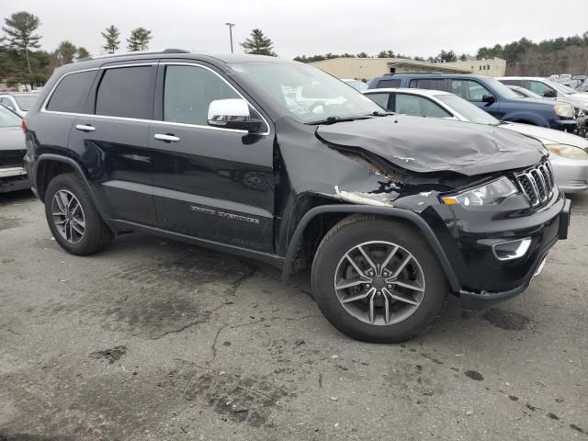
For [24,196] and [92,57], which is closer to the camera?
[92,57]

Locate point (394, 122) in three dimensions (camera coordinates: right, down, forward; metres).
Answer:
(0.74, -0.72, 3.54)

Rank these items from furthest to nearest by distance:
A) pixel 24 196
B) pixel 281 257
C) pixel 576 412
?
pixel 24 196 → pixel 281 257 → pixel 576 412

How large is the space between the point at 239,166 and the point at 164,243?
2.15 meters

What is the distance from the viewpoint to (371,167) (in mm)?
2859

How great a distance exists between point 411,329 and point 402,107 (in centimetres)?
468

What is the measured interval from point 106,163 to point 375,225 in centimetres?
257

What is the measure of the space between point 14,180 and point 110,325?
509 centimetres

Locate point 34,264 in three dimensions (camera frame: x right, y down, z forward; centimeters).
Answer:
(-253, 42, 468)

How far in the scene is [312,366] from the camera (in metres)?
2.84

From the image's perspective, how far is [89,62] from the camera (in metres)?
4.53

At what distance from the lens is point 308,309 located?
11.8ft

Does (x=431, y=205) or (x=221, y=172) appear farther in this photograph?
(x=221, y=172)

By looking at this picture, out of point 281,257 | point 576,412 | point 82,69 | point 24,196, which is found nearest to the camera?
point 576,412

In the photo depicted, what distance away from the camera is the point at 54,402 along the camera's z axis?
255 centimetres

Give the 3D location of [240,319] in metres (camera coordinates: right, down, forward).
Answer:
(-0.38, 0.71, 3.45)

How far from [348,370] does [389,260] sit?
2.25 ft

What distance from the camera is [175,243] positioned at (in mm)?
5129

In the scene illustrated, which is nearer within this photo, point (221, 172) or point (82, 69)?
point (221, 172)

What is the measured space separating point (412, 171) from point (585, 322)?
174 centimetres

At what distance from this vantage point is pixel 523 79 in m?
13.4

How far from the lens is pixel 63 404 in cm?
254

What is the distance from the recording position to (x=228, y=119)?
324 cm
